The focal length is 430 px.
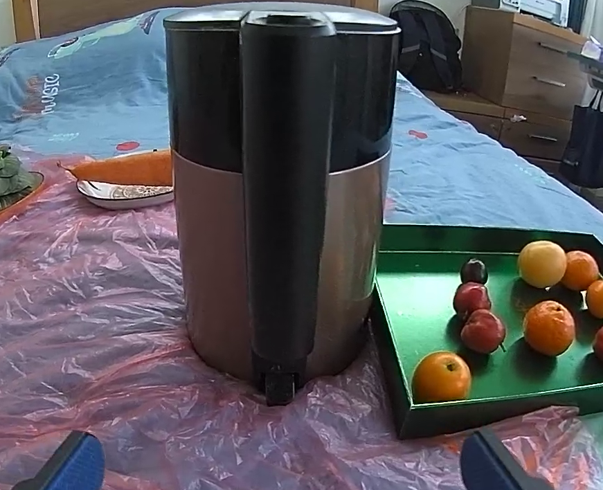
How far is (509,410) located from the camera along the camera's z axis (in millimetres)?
233

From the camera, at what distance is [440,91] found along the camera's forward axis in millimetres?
1653

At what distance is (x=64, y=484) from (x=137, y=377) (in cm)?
20.6

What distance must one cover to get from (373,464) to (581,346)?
238 mm

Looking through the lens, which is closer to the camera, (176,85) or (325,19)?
(325,19)

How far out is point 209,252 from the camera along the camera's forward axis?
0.246 meters

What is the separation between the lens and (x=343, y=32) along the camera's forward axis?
172 mm

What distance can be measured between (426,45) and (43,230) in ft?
5.361

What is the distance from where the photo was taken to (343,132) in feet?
0.663

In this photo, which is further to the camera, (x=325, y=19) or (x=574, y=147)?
(x=574, y=147)

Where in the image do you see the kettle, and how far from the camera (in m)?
[288, 192], 0.146 m

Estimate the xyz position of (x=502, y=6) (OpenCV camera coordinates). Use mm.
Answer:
(850, -1048, 1466)

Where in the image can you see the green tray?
(537,392)

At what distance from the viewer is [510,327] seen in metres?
0.331

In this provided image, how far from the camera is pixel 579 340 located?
12.46 inches

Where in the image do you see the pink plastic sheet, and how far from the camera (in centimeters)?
(18, 330), 29.9 centimeters

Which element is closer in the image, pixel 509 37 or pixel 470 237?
pixel 470 237

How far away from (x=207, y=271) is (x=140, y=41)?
1114 mm

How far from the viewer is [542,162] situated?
5.615 ft

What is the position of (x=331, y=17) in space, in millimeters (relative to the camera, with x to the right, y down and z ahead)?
(14, -105, 175)
